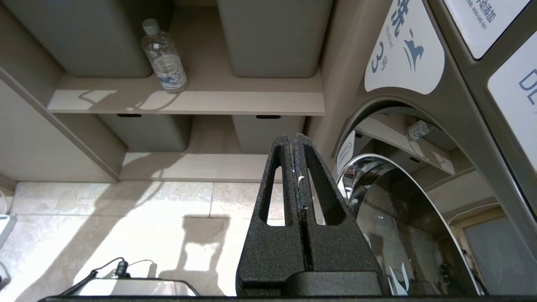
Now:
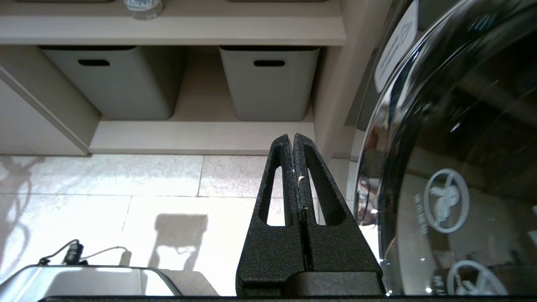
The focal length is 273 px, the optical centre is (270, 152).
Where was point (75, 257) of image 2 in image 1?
[123, 271]
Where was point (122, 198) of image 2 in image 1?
[147, 219]
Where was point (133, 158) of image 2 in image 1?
[155, 185]
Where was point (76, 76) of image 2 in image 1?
[113, 123]
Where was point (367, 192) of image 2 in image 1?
hidden
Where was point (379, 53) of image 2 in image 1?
[339, 145]
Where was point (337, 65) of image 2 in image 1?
[319, 126]
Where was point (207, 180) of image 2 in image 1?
[217, 203]
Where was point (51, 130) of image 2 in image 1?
[92, 165]
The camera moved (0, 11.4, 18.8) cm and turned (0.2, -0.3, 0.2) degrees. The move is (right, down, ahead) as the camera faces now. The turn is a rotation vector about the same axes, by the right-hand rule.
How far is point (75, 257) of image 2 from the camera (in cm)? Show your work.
Same point in image 1: (123, 271)
Lens distortion: small
Without the rotation = (123, 271) rotated by (-0.2, 0.3, -0.2) degrees = (125, 272)
Disparity in x = 125 − 75 = 50 px
Pixels from centre = 125 − 270 = -145 px
Depth = (focal length × move right − pixels from centre × move ahead) / disparity = (273 × 0 − (-145) × 18.8) / 50 = (0 − (-2726)) / 50 = 2726 / 50 = 54.5 cm
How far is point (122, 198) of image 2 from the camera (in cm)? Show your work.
Same point in image 1: (147, 219)
Lens distortion: small
Without the rotation = (147, 219) rotated by (-0.2, 0.3, -0.2) degrees = (149, 220)
Disparity in x = 149 − 122 = 27 px
Pixels from centre = 149 − 270 = -121 px
Depth = (focal length × move right − pixels from centre × move ahead) / disparity = (273 × 0 − (-121) × 18.8) / 27 = (0 − (-2274.8)) / 27 = 2274.8 / 27 = 84.3 cm
